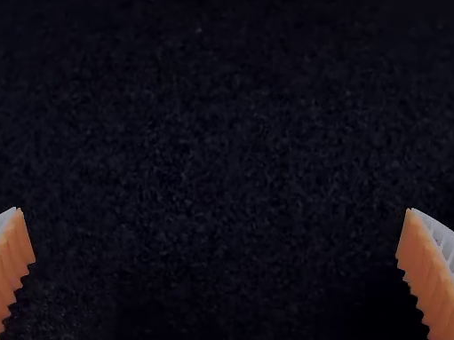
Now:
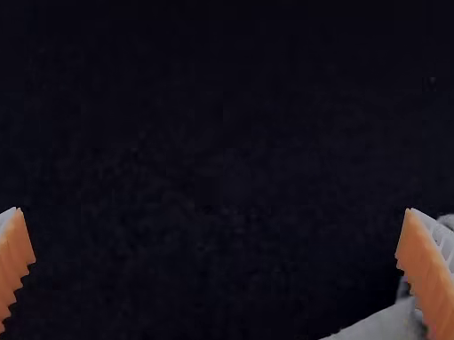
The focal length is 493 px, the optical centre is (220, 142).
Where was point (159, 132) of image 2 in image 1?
[226, 17]
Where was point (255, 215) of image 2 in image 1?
[333, 109]
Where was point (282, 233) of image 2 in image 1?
[362, 131]
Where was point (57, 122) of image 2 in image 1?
[109, 4]
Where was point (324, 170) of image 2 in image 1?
[402, 69]
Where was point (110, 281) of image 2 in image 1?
[168, 179]
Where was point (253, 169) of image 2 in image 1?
[330, 61]
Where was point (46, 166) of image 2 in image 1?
[95, 49]
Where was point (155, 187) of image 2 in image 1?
[222, 73]
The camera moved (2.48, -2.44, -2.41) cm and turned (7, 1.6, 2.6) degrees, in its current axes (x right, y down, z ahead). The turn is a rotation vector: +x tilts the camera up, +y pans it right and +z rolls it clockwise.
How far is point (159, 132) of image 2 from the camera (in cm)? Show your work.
Match in image 1: (226, 17)
Lens distortion: too large to triangulate
Estimated depth ≈ 24.1 cm
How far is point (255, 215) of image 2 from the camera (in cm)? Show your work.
Match in image 1: (333, 109)
Lens distortion: small
With the camera's turn undone = (333, 109) rotated by (-7, -1.6, -2.6) degrees = (318, 165)
Parallax in x = 318 − 255 = 63 px
Pixels from centre = 318 − 220 = 98 px
Depth = (focal length × move right − pixels from centre × move ahead) / parallax = (493 × 2.48 − 98 × (-2.41)) / 63 = (1222.64 − (-236.18)) / 63 = 1458.82 / 63 = 23.2 cm
